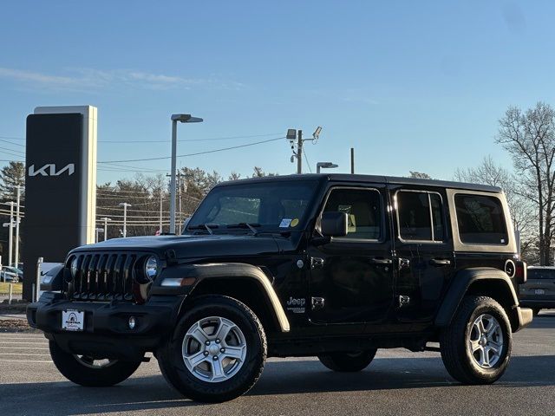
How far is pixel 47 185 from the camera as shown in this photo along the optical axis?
28.1 m

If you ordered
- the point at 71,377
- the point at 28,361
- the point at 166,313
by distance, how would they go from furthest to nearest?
the point at 28,361 → the point at 71,377 → the point at 166,313

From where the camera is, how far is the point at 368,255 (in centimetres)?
841

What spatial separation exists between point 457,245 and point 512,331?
1314 mm

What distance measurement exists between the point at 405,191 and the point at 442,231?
608mm

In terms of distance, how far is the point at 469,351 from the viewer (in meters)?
8.98

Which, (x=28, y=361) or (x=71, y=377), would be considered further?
(x=28, y=361)

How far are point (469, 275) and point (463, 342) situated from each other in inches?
27.1

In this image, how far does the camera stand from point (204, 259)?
743cm

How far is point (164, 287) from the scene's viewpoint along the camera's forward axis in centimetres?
714

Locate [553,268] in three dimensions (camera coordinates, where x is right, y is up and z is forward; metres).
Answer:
(7.94, -1.73, 25.94)

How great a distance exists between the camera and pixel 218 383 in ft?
23.8

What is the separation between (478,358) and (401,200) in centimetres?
180

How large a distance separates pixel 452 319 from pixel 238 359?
2.57 metres

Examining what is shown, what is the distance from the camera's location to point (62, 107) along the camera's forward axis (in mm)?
28453

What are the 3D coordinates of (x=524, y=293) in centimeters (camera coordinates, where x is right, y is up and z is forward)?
(716, -248, 2619)

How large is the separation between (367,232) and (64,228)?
20659mm

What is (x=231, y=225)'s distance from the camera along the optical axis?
8617 mm

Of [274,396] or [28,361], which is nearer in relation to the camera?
[274,396]

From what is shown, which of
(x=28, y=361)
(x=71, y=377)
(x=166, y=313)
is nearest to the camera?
(x=166, y=313)

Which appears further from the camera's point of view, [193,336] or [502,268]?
[502,268]

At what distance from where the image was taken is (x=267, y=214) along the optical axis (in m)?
8.45

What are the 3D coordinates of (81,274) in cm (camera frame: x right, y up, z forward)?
(-169, -57, 780)
